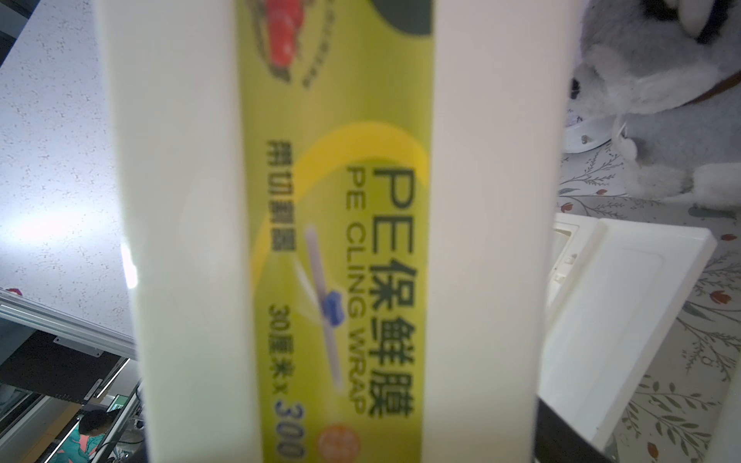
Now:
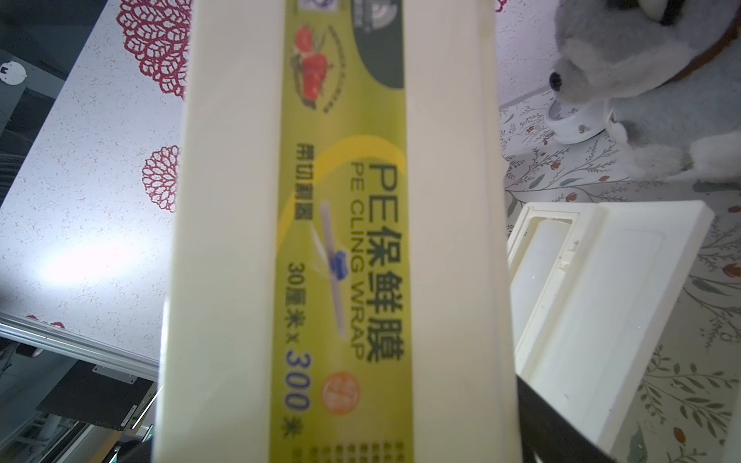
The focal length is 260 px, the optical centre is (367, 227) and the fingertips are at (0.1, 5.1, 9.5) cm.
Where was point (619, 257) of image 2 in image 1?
[616, 276]
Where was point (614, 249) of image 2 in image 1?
[611, 267]
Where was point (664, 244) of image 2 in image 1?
[663, 268]
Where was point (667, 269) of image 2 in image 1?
[664, 293]
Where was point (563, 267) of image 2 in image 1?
[558, 280]
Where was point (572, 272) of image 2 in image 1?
[567, 285]
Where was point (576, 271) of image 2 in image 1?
[571, 285]
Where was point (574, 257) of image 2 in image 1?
[570, 271]
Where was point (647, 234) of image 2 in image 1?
[647, 256]
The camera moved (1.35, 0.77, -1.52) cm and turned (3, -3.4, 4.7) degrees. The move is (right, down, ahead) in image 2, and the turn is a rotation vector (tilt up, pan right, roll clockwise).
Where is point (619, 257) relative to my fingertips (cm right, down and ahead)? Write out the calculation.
In image 1: (616, 276)
Lens distortion: small
With the camera's turn undone = (616, 276) rotated by (-3, 3.4, -4.7) degrees = (654, 271)
Shift in x = 654 - 619 = 35 px
Pixels from centre = 654 - 367 = 287 px
Depth = (focal length × move right - pixels from centre × move ahead) / shift = (260 × 1.35 - 287 × (-1.52)) / 35 = (351 - (-436.24)) / 35 = 787.24 / 35 = 22.5 cm
Right of the camera ≈ 22.0 cm
Down from the camera ≈ 2.5 cm
Offset = (right, down, depth) - fingertips = (22.0, 2.5, 22.5) - (0.1, 5.1, 9.5) = (21.9, -2.6, 13.0) cm
Would the fingertips close on that exact spot? no
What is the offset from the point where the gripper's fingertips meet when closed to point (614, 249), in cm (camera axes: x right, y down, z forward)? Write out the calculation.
In image 1: (611, 267)
Lens distortion: small
With the camera's turn undone = (611, 267) rotated by (-3, 3.4, -4.7) degrees = (647, 262)
Shift in x = 647 - 614 = 33 px
Pixels from centre = 647 - 367 = 280 px
Depth = (focal length × move right - pixels from centre × move ahead) / shift = (260 × 1.35 - 280 × (-1.52)) / 33 = (351 - (-425.6)) / 33 = 776.6 / 33 = 23.5 cm
Right of the camera ≈ 22.5 cm
Down from the camera ≈ 1.9 cm
Offset = (right, down, depth) - fingertips = (22.5, 1.9, 23.5) - (0.1, 5.1, 9.5) = (22.4, -3.2, 14.0) cm
Would the fingertips close on that exact spot? no
